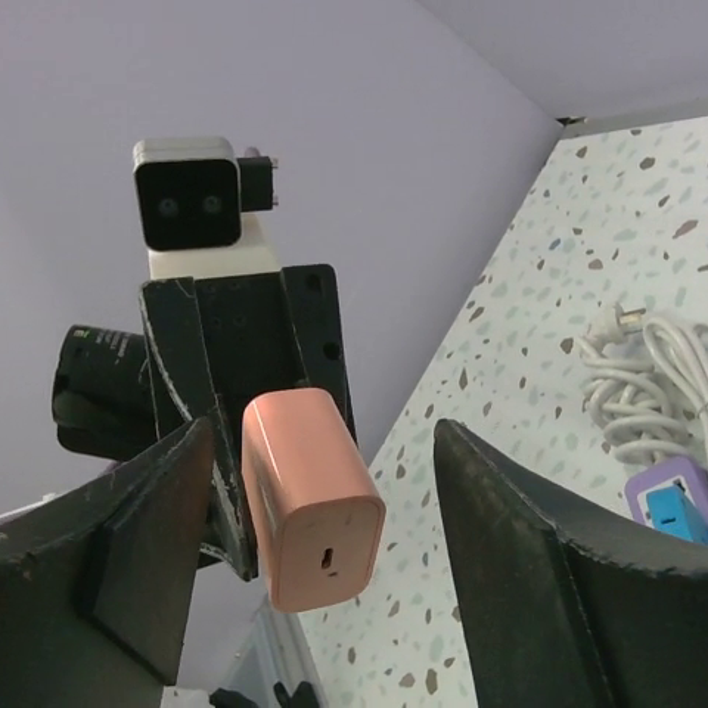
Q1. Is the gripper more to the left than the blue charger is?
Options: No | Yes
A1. Yes

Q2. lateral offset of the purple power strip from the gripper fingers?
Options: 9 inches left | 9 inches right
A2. 9 inches right

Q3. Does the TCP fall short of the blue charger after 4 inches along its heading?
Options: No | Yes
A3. No

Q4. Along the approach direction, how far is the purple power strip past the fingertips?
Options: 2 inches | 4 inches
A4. 4 inches

